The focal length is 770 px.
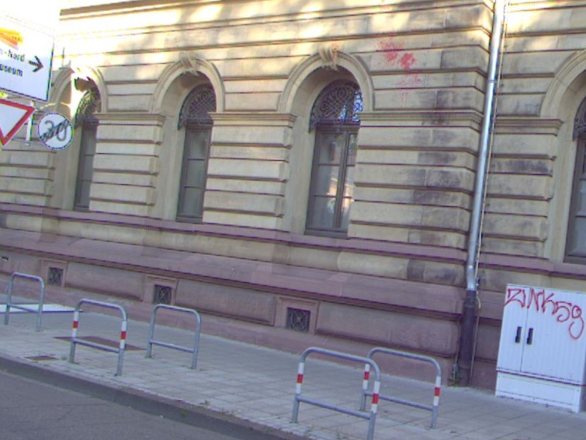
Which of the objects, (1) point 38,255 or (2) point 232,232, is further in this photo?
(1) point 38,255

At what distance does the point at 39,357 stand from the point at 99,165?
6.37 metres

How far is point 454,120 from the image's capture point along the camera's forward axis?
1050 cm

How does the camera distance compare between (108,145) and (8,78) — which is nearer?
(8,78)

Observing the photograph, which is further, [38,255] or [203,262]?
[38,255]

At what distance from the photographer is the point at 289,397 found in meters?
8.15

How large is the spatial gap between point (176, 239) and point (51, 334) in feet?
11.3

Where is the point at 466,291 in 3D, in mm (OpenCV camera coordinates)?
(2409, 945, 10394)

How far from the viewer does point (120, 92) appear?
50.5ft

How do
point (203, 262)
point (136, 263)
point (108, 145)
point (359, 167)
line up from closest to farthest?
point (359, 167)
point (203, 262)
point (136, 263)
point (108, 145)

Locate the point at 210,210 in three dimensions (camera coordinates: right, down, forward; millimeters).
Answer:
(-1341, -142, 13495)

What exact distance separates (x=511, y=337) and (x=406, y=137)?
326 cm

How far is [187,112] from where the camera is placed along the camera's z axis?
14.9m

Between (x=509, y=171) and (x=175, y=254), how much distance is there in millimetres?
6618

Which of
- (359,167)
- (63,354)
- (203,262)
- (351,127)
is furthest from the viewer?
(203,262)

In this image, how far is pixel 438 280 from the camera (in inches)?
406

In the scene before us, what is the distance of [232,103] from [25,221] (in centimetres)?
595

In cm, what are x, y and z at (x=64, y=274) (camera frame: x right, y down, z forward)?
(-430, 104, 1577)

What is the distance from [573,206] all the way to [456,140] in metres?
1.84

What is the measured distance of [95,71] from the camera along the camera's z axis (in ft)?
52.4

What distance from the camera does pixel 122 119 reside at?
15217mm

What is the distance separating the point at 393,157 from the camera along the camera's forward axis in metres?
11.1

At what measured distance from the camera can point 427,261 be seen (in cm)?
1052
